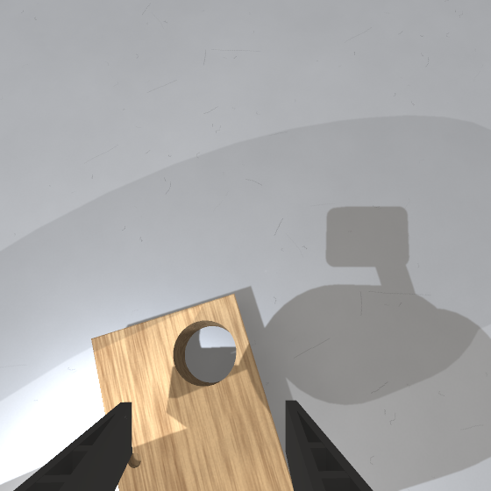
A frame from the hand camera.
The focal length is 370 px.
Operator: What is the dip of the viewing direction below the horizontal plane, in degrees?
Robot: 73
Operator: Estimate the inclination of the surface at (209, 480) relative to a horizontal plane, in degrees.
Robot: 0
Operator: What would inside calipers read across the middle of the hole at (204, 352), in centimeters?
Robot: 3
